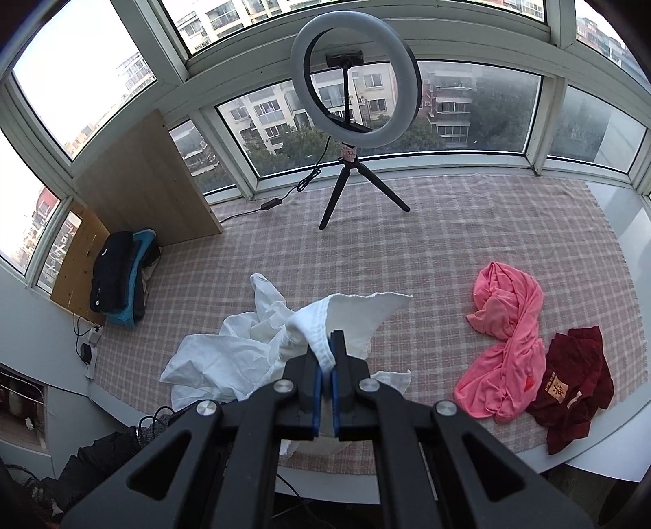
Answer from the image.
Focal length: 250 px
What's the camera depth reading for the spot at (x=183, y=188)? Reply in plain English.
The spot at (x=183, y=188) has a depth from the camera of 59 cm.
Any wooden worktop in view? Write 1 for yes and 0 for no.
0
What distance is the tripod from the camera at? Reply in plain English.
The tripod appears at a camera distance of 46 cm.
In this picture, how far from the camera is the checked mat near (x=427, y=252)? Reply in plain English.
The estimated depth of the checked mat near (x=427, y=252) from the camera is 52 cm.
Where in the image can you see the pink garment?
(x=508, y=337)
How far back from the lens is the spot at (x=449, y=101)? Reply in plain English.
From the lens, the spot at (x=449, y=101) is about 48 cm away.
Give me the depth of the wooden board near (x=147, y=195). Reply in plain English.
The wooden board near (x=147, y=195) has a depth from the camera of 61 cm.
